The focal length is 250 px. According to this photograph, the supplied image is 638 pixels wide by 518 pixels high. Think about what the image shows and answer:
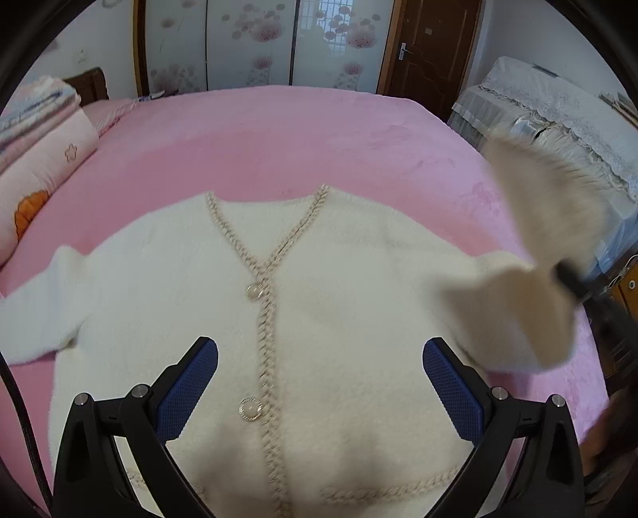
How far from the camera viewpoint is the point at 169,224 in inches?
12.61

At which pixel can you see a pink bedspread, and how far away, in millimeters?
(279, 139), 548 millimeters

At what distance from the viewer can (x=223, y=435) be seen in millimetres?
170

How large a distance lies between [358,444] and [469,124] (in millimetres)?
1850

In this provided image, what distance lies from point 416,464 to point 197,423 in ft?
0.684

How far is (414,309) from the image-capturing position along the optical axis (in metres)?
0.272

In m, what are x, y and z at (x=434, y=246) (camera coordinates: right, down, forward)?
(0.178, -0.035, 0.341)

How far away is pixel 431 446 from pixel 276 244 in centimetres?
29.9

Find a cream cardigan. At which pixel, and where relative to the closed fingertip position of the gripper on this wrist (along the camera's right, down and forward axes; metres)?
(338,303), offset (0.024, 0.002, 0.139)

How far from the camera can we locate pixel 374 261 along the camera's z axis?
1.015 ft

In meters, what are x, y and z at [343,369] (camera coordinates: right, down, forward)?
(0.026, 0.097, 0.224)

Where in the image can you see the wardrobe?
(247, 44)

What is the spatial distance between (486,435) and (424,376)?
0.201m

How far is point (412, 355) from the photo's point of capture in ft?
0.780

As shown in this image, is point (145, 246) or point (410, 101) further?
point (410, 101)

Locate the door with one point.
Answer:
[430,48]

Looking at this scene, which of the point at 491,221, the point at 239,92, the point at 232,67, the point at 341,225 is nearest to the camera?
the point at 341,225

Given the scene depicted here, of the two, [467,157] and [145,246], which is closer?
[145,246]

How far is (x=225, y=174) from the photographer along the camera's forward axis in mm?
431

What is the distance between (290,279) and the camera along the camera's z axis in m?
0.283

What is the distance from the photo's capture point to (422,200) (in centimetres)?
42.5
